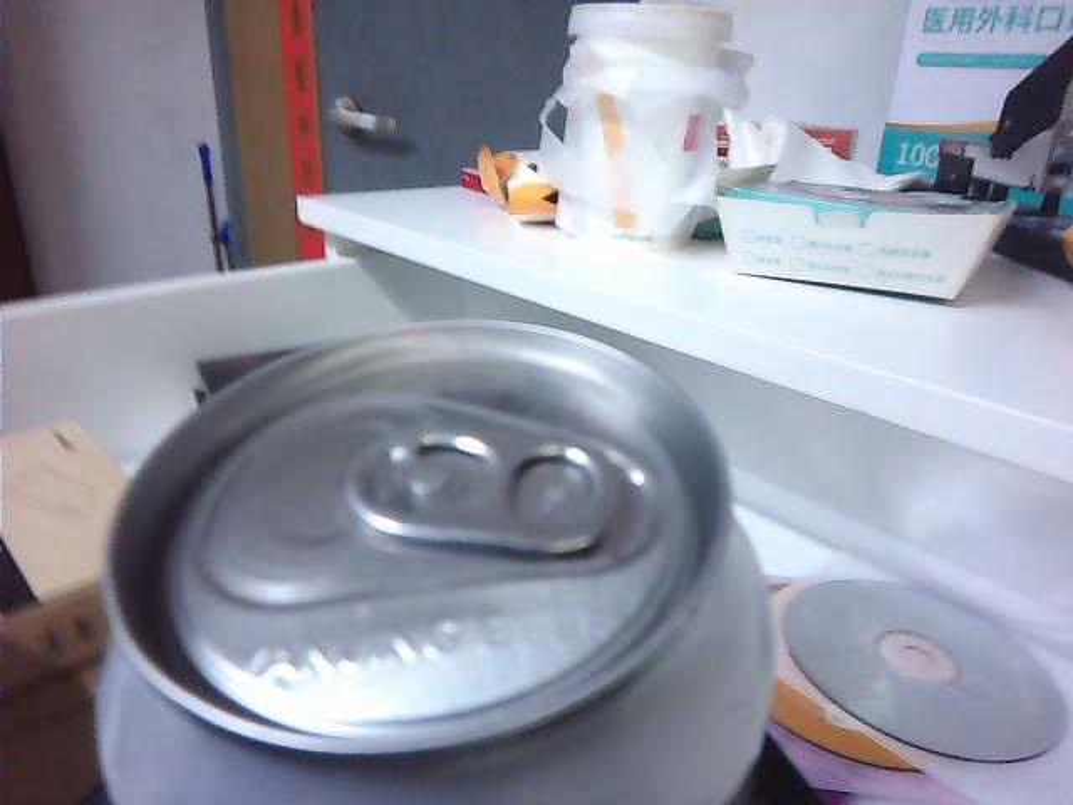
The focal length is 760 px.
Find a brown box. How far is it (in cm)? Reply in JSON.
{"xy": [51, 505], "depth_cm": 32.8}
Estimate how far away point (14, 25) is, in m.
1.65
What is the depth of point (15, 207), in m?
1.74
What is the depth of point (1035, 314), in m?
0.35
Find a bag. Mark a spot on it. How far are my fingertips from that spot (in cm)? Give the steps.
Where the fingertips would meet: pixel (474, 696), depth ~ 9.6 cm
Bag: pixel (646, 118), depth ~ 41.2 cm
Ahead = object depth - fingertip depth = 41.2 - 9.6 = 31.6 cm
Right of the fingertips ~ 6.3 cm
Down from the fingertips ~ -18.9 cm
Straight-line distance = sqrt(ahead**2 + right**2 + down**2) = sqrt(31.6**2 + 6.3**2 + (-18.9)**2) = 37.4 cm
